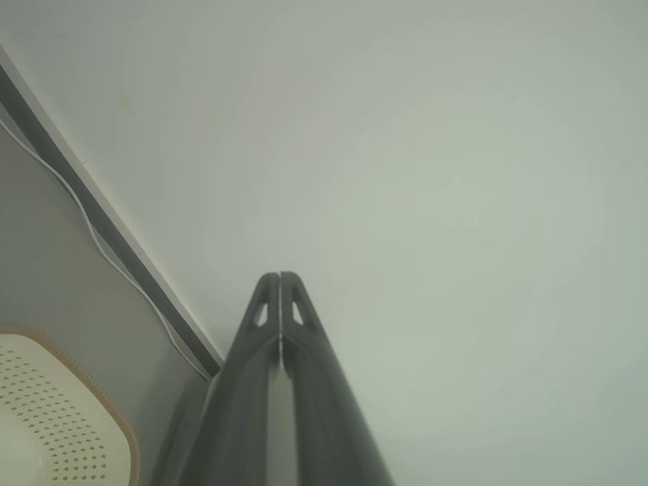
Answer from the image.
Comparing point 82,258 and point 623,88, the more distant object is point 82,258.
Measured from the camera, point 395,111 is 19.9 inches away.
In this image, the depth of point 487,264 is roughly 26.3 inches.
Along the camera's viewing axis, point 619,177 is 22.1 inches out.
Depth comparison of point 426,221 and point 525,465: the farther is point 525,465.
